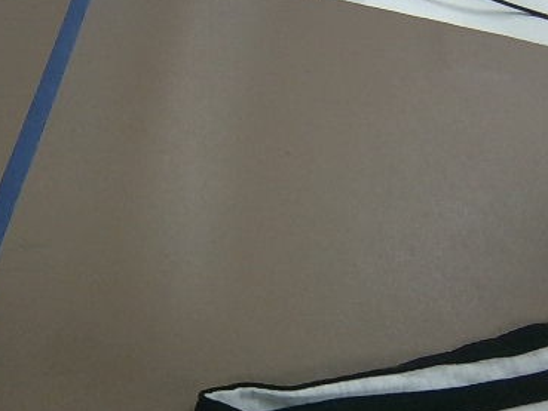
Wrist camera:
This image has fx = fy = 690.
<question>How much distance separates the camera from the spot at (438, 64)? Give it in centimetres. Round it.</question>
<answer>39 cm.</answer>
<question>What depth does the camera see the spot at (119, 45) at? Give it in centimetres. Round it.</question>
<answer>35 cm.</answer>
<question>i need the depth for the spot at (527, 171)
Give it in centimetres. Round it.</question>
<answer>37 cm.</answer>
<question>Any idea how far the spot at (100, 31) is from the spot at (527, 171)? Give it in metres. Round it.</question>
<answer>0.23 m.</answer>
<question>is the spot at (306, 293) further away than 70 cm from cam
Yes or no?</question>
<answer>No.</answer>
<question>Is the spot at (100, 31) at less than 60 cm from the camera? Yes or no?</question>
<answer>Yes.</answer>
